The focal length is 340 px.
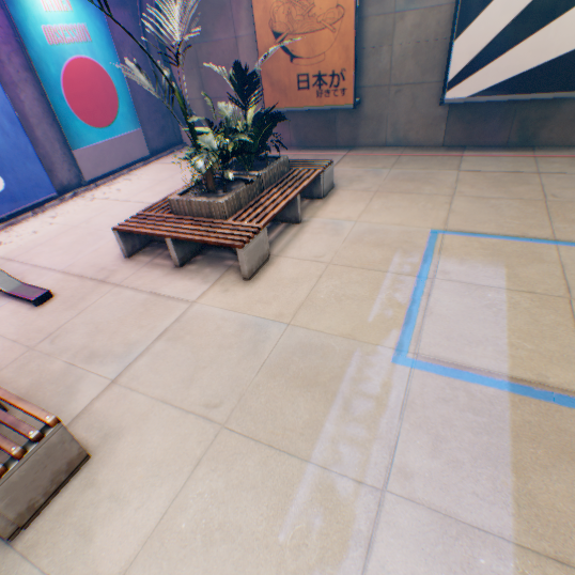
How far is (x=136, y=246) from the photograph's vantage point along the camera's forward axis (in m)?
6.22

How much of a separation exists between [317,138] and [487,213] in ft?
20.7

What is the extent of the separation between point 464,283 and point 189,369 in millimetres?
3653

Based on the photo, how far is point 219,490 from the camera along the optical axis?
269 cm

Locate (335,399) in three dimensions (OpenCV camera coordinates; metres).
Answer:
(0.46, 1.09, 3.30)

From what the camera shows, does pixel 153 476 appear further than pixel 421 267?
No

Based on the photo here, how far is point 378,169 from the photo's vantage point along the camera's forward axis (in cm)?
866

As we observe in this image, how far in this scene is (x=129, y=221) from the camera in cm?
598

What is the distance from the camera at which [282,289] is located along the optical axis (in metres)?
4.89

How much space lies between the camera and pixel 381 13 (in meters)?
8.59

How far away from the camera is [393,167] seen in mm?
8675

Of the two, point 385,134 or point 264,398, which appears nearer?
point 264,398

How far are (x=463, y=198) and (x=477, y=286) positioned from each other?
298 cm

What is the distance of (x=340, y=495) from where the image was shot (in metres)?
2.58

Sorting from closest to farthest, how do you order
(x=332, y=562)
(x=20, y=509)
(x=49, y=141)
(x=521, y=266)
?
(x=332, y=562), (x=20, y=509), (x=521, y=266), (x=49, y=141)

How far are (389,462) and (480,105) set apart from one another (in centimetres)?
930

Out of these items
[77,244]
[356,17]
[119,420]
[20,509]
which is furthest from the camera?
[356,17]

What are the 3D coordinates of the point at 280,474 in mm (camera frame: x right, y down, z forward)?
(-61, 1540, 2752)

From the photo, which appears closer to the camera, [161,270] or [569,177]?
[161,270]

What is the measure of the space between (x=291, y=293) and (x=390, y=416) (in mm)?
2198

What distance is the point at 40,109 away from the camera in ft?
27.7

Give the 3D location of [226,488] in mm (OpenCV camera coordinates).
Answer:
(-501, 1637, 2693)

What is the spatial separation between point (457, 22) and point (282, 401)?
8.61 m
